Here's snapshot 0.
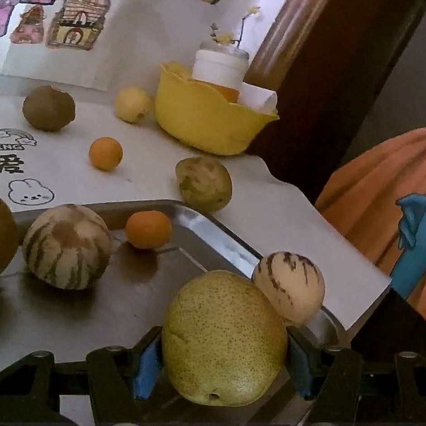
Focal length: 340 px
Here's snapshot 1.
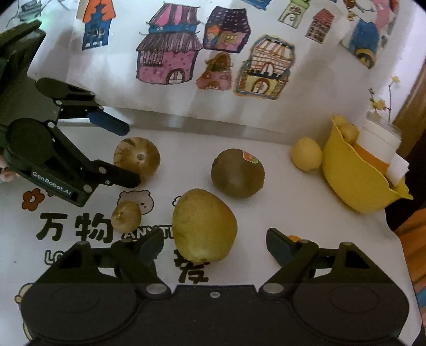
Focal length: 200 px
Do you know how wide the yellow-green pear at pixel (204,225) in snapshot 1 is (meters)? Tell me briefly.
Looks like 0.054 metres.
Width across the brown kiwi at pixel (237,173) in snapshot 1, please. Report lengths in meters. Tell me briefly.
It's about 0.063 metres across.
